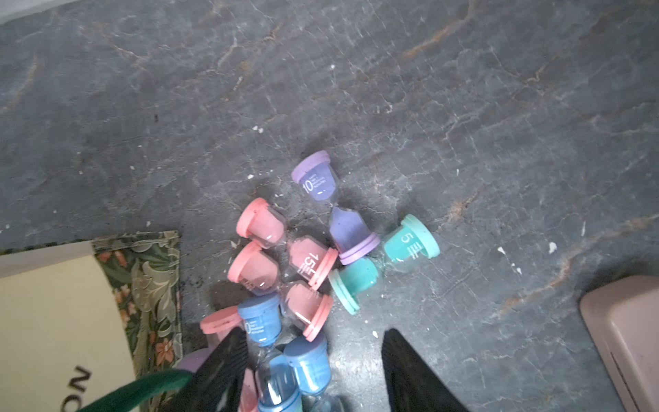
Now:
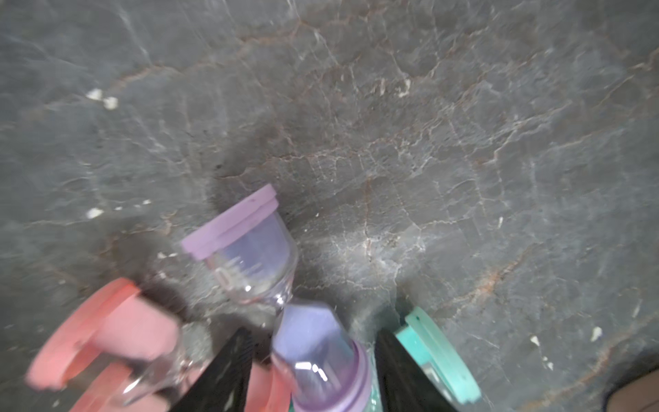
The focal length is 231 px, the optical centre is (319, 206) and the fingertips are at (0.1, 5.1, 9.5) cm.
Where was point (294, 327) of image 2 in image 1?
[339, 220]
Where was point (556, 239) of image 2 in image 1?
[500, 180]
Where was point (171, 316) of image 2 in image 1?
[280, 222]
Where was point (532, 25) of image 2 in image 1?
[455, 71]
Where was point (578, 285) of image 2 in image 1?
[526, 211]
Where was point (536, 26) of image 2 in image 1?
[457, 71]
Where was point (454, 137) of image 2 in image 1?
[420, 128]
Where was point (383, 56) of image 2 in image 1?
[377, 96]
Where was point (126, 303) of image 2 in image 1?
[264, 208]
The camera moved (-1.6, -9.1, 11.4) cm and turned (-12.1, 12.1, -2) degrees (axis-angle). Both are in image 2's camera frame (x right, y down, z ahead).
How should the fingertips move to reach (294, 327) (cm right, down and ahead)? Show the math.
Match in image 1: (339, 220)
Lens distortion: small
Without the rotation = (339, 220) rotated by (12.1, -12.1, 2) degrees = (290, 171)
Shift in y = 171 - 327 = -156 px
Pixels from centre = 171 - 206 = -35 px
Depth = (focal length × move down - pixels from centre × move ahead) / shift = (231 × (-9.1) - (-35) × 11.4) / (-156) = (-2102.1 - (-399)) / (-156) = -1703.1 / (-156) = 10.9 cm
Right of the camera ≈ -1.2 cm
Down from the camera ≈ 5.3 cm
From the fingertips = (right, down, depth) - fingertips = (-1.2, 5.3, 10.9) - (0.1, 5.1, 9.5) = (-1.3, 0.2, 1.4) cm
Between the fingers? maybe
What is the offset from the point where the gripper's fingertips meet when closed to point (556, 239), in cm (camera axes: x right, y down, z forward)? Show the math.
Match in image 1: (500, 180)
Lens distortion: small
Without the rotation = (500, 180) rotated by (12.1, -12.1, 2) degrees = (438, 140)
Shift in x = 438 - 556 = -118 px
Pixels from centre = 438 - 319 = 119 px
Depth = (focal length × move right - pixels from centre × move ahead) / shift = (231 × (-1.6) - 119 × 11.4) / (-118) = (-369.6 - 1356.6) / (-118) = -1726.2 / (-118) = 14.6 cm
Right of the camera ≈ 15.1 cm
Down from the camera ≈ 1.9 cm
From the fingertips = (right, down, depth) - fingertips = (15.1, 1.9, 14.6) - (0.1, 5.1, 9.5) = (15.0, -3.2, 5.1) cm
Between the fingers? no
